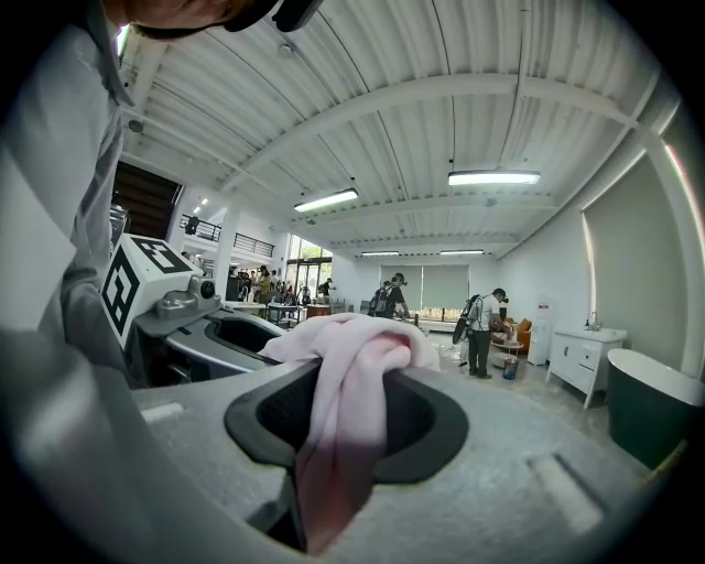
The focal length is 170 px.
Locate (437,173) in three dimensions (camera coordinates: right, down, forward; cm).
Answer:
(127.6, -148.1, 195.8)

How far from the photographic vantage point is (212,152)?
143.4 cm

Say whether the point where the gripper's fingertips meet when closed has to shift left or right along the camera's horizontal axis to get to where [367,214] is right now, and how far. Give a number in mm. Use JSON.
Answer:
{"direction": "right", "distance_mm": 387}

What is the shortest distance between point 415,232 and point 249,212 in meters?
3.95

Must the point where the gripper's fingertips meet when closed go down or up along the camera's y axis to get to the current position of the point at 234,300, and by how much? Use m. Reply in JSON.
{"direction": "down", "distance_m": 0.395}

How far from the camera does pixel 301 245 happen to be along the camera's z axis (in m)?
5.41

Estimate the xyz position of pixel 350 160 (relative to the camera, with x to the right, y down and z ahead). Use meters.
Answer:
(0.045, -1.574, 1.952)

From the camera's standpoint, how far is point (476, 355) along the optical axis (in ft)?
6.79

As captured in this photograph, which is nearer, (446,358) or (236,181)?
(236,181)

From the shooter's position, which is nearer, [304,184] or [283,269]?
[304,184]

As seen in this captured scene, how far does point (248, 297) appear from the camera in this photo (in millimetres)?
3142

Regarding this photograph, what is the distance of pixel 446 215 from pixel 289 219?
3.61 m

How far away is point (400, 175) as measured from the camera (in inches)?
84.43

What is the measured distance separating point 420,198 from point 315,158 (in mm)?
1832

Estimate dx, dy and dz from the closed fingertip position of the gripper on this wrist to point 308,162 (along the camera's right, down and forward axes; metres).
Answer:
(-0.529, -1.669, 1.916)

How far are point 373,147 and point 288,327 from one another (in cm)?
406.2

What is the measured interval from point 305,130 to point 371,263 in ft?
13.15

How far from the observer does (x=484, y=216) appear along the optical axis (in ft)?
9.00

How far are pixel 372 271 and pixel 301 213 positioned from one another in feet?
8.59

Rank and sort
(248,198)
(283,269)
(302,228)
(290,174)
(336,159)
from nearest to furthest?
(336,159) → (290,174) → (248,198) → (302,228) → (283,269)

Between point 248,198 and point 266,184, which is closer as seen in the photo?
point 266,184

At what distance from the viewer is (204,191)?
7.101 ft

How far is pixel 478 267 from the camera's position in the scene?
4049mm

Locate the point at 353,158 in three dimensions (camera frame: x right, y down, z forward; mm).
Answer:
(73, -1574, 1905)

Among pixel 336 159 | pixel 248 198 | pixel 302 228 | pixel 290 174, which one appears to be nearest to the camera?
pixel 336 159

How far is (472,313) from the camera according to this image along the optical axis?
6.988 feet

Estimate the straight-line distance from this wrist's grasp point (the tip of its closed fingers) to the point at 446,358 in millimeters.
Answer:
3749
